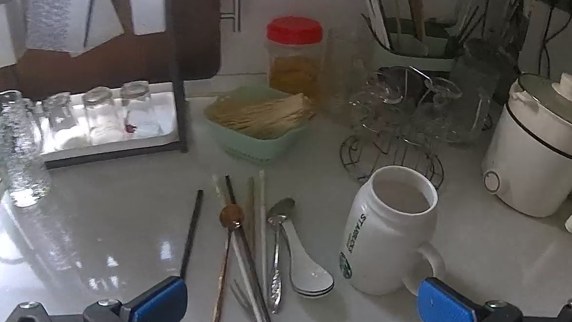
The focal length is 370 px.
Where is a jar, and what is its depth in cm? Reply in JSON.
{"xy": [294, 41], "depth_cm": 53.9}
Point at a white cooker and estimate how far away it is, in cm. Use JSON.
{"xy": [548, 135], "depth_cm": 42.2}
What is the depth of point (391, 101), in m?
0.49
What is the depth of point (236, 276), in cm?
40.1
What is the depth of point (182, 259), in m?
0.41
